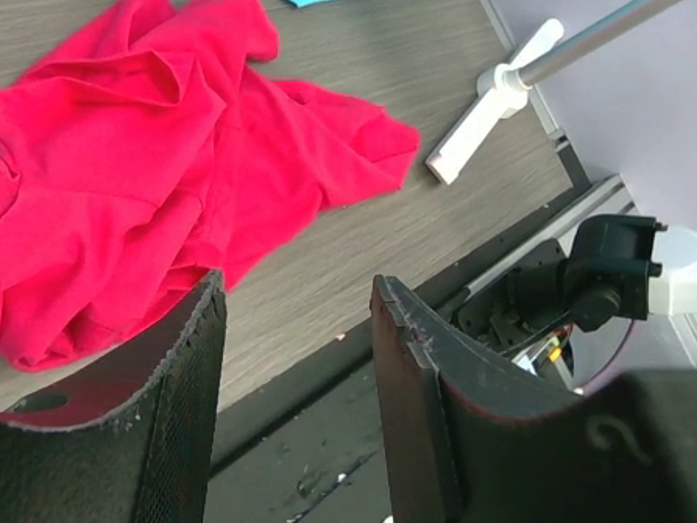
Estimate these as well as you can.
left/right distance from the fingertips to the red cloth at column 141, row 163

Left 4.1 inches.

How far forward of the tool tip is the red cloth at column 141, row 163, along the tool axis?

7.2 inches.

